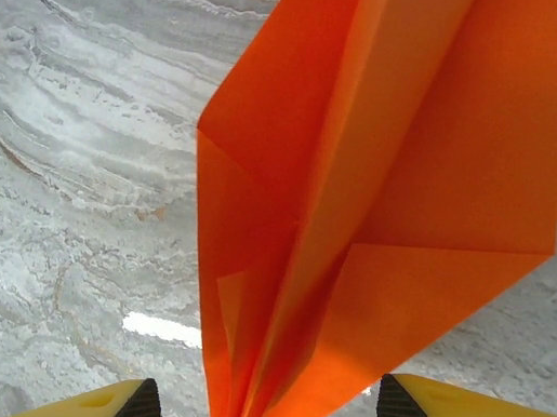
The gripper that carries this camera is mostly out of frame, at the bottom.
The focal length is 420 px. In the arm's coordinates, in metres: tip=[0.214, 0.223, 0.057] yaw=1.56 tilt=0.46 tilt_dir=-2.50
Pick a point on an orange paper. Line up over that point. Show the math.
Orange paper: pixel (437, 111)
Spot straight below the gripper: (308, 334)
Offset right in the image: about 0.036 m
Offset up in the image: about 0.065 m
Image right, in the arm's axes = (cos(yaw), sin(yaw)) = (cos(1.56), sin(1.56)) = (0.011, 1.000)
Image up, in the arm's axes = (-sin(yaw), cos(yaw)) = (-1.000, 0.011)
Move = offset right * image right + offset up * image up = 0.036 * (0.011, 1.000) + 0.065 * (-1.000, 0.011) = (-0.065, 0.037) m
Goal = tip + move = (0.214, 0.223) + (-0.065, 0.037) = (0.149, 0.260) m
Length of the move = sqrt((-0.065)^2 + 0.037^2) = 0.075 m
Lined up to begin with (within 0.02 m)? 0.075 >= 0.02, so no
